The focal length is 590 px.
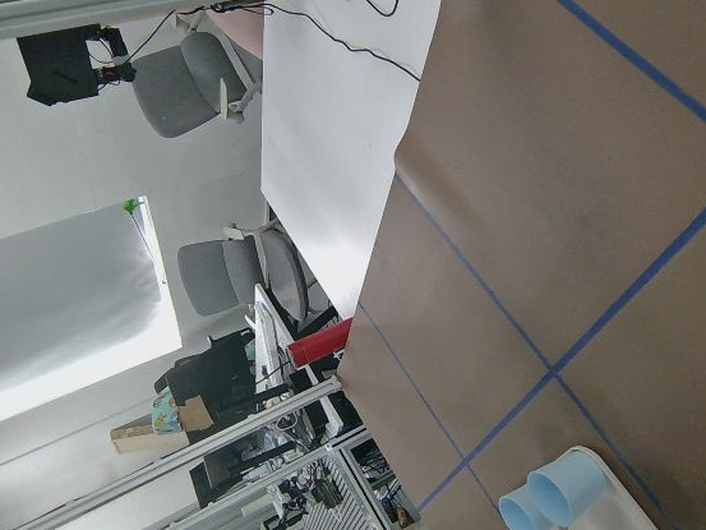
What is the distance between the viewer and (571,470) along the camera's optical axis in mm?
748

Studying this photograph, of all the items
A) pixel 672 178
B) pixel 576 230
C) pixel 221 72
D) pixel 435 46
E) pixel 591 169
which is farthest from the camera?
pixel 221 72

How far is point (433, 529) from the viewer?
4.519 feet

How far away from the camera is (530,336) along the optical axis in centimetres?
80.4

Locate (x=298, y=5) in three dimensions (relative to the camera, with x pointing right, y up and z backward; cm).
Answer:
(-11.7, 55.4, -127.5)

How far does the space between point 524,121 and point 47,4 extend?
48.5cm

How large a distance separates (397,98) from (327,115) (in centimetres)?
30.0

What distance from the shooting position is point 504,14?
2.126 ft

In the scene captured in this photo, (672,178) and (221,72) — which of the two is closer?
(672,178)

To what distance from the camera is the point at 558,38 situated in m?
0.60

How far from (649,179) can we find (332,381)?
1150mm

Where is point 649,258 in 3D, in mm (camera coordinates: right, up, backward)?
(300, 6, -592)

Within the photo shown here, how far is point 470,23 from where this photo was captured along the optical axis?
697 millimetres

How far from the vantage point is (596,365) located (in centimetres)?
71.1

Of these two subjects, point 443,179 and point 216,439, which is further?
point 216,439

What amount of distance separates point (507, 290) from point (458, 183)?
16.4 cm

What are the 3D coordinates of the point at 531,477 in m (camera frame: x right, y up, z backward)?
(0.238, -0.283, -0.777)

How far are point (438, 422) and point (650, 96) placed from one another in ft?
2.56

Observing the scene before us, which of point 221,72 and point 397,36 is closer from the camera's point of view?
point 397,36

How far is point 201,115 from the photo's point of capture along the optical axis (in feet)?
8.35

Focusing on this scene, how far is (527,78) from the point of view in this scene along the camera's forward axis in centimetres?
65.1

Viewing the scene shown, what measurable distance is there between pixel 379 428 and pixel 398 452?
0.08 metres

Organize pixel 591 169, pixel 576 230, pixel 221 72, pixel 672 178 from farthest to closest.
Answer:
pixel 221 72 > pixel 576 230 > pixel 591 169 > pixel 672 178
